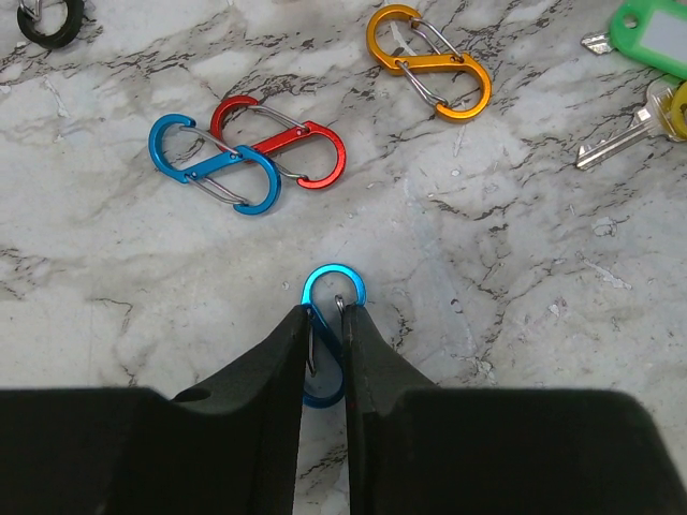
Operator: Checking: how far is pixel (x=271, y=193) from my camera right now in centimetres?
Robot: 14.5 centimeters
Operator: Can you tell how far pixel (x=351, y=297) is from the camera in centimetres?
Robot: 15.3 centimeters
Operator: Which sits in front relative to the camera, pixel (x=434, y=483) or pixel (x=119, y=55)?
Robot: pixel (x=434, y=483)
